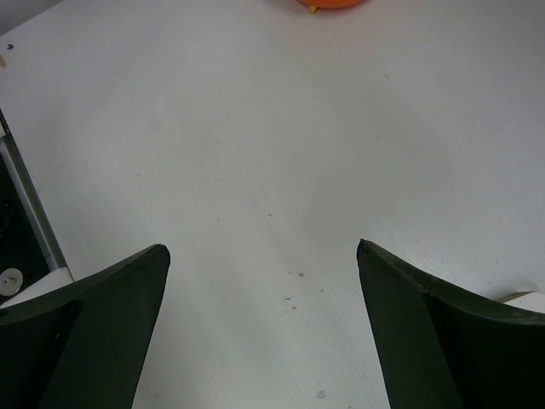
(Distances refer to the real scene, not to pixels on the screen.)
Q: Measure the spot at (527, 247) to the spot at (215, 268), straight line. Tell me briefly.
A: Somewhere around 307 mm.
Q: How far is the spot at (422, 176) from me, looking through this camera? Tell me briefly.
A: Roughly 353 mm from the viewpoint.
Q: What's the camera's distance to the spot at (163, 220)? Answer in a sentence.
A: It's about 370 mm away.
Q: I'm checking: the spot at (393, 319) further than 200 mm from the camera? Answer yes or no.
A: no
Q: Depth of the spot at (215, 268) from the viewer? Answer in a sentence.
A: I'd estimate 347 mm.
Q: In this picture, how far from the camera is the spot at (157, 80)? Answer in a sentence.
A: It's 430 mm away.
Q: How far away from the viewer does the spot at (388, 197) sit? Answer in a sentence.
A: I'd estimate 350 mm.
